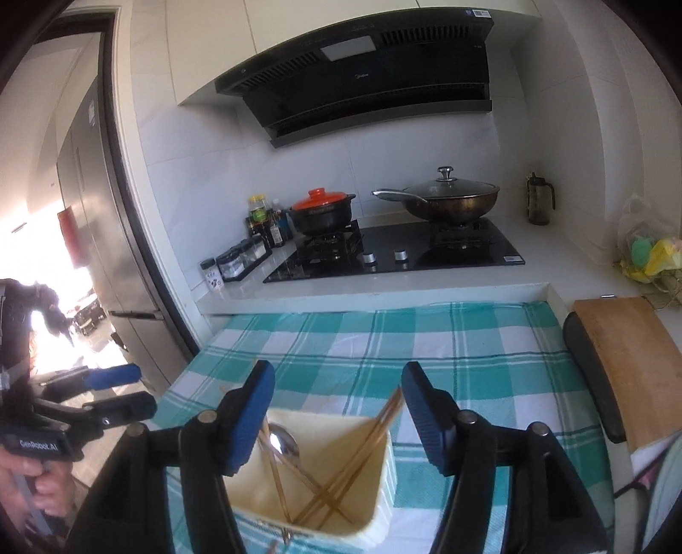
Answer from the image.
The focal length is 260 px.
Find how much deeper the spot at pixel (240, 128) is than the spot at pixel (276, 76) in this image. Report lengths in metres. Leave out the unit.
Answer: 0.359
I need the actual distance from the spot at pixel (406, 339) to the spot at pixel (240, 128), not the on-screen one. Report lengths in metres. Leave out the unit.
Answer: 1.182
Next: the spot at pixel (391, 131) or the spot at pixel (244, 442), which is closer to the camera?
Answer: spot at pixel (244, 442)
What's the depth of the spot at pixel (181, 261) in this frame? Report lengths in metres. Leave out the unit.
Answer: 0.758
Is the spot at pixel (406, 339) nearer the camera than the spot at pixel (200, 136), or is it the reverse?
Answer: spot at pixel (406, 339)
